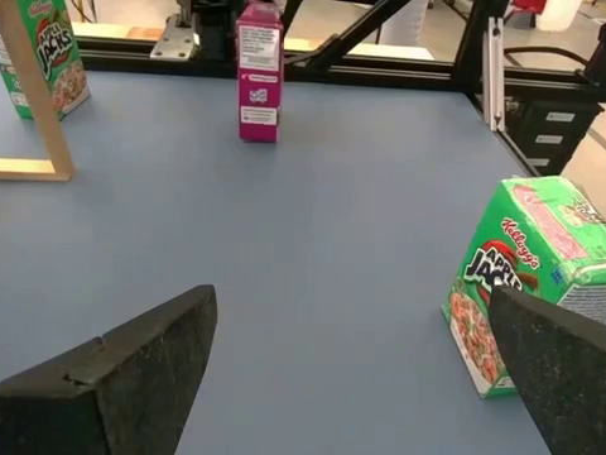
| Aim at the pink Raisin Bran box at (259, 27) image vertical direction | Up |
| the pink Raisin Bran box at (259, 27) L/R | Left |
| TCP to the pink Raisin Bran box at (259, 27) along tool axis | 31.4 cm |
| L/R of the green cereal box at (548, 250) w.r.t. gripper | Right |
